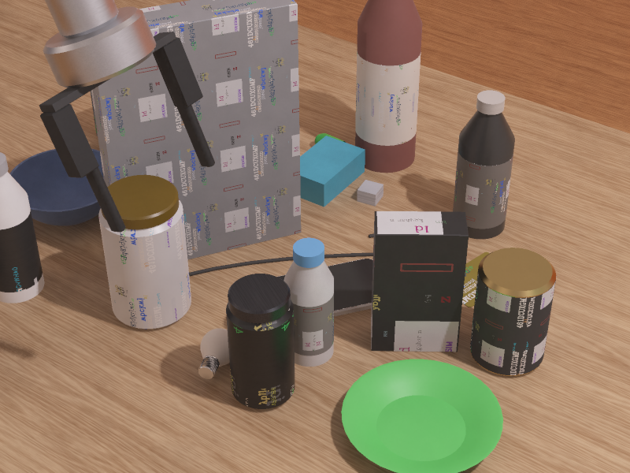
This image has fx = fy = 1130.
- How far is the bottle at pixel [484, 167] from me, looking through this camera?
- 124.3 cm.
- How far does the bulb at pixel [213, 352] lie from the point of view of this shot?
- 111.2 cm.
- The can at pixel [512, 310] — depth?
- 106.8 cm.
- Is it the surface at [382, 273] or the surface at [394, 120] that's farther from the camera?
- The surface at [394, 120].
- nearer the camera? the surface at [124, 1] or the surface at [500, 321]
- The surface at [500, 321].
